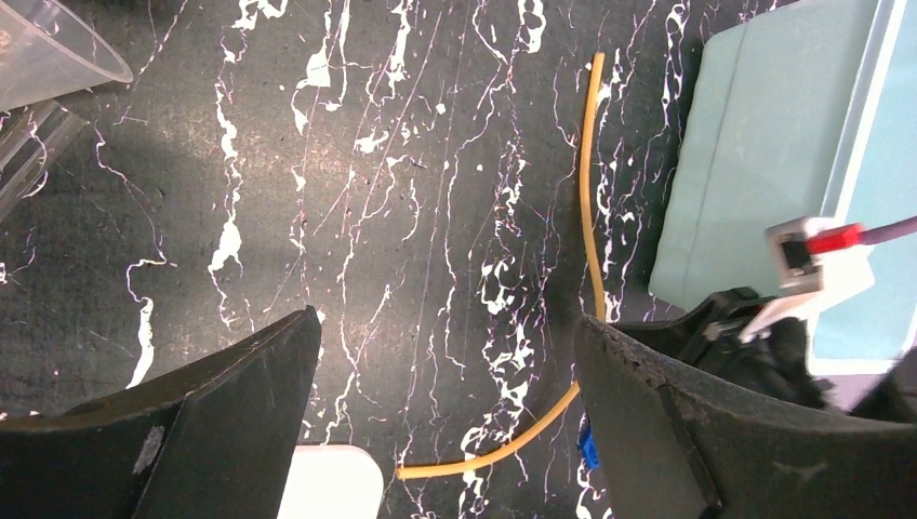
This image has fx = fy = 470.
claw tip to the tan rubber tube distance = 243 mm.
